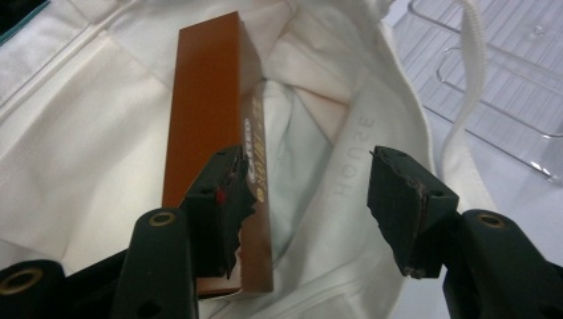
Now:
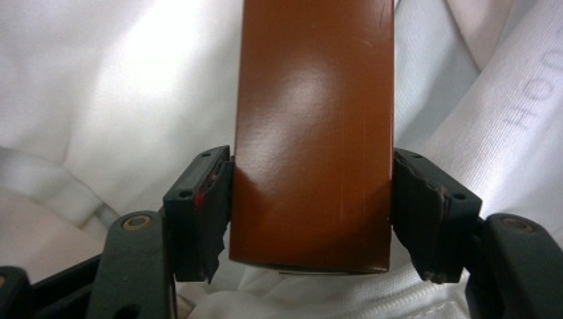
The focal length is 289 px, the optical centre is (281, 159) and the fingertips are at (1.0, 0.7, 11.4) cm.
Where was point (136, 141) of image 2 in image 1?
[114, 239]
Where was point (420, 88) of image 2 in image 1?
[307, 177]
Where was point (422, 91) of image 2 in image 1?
[309, 178]
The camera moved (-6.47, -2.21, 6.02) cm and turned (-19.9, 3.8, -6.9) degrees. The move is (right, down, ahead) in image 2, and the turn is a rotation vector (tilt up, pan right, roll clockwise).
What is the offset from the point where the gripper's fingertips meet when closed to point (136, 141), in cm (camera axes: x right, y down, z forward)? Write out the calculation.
Same point in image 1: (114, 239)
Lens distortion: small
Corrected for the turn = (114, 239) rotated by (19.9, -3.8, 6.9) degrees = (89, 116)
Shift in x = 89 − 136 = -47 px
Pixels from centre = 89 − 281 = -192 px
Depth = (focal length × move right − pixels from centre × move ahead) ÷ shift = (289 × (-6.47) − (-192) × 6.02) ÷ (-47) = (-1869.83 − (-1155.84)) ÷ (-47) = -713.99 ÷ (-47) = 15.2 cm
Right of the camera = (x − centre x) × depth ÷ focal length = (136 − 281) × 15.2 ÷ 289 = -7.6 cm
Down from the camera = (y − centre y) × depth ÷ focal length = (141 − 159) × 15.2 ÷ 289 = -0.9 cm
Offset = (right, down, depth) − fingertips = (-7.6, -0.9, 15.2) − (1.0, 0.7, 11.4) = (-8.6, -1.6, 3.8) cm
Is that point where the fingertips would close? no
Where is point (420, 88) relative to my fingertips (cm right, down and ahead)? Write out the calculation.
Same point in image 1: (307, 177)
Lens distortion: small
Corrected for the turn = (307, 177) rotated by (19.9, -3.8, 6.9) degrees = (292, 77)
Shift in x = 292 − 420 = -128 px
Pixels from centre = 292 − 281 = 11 px
Depth = (focal length × move right − pixels from centre × move ahead) ÷ shift = (289 × (-6.47) − 11 × 6.02) ÷ (-128) = (-1869.83 − 66.22) ÷ (-128) = -1936.05 ÷ (-128) = 15.1 cm
Right of the camera = (x − centre x) × depth ÷ focal length = (420 − 281) × 15.1 ÷ 289 = 7.3 cm
Down from the camera = (y − centre y) × depth ÷ focal length = (88 − 159) × 15.1 ÷ 289 = -3.7 cm
Offset = (right, down, depth) − fingertips = (7.3, -3.7, 15.1) − (1.0, 0.7, 11.4) = (6.3, -4.4, 3.7) cm
Is that point where the fingertips would close? no
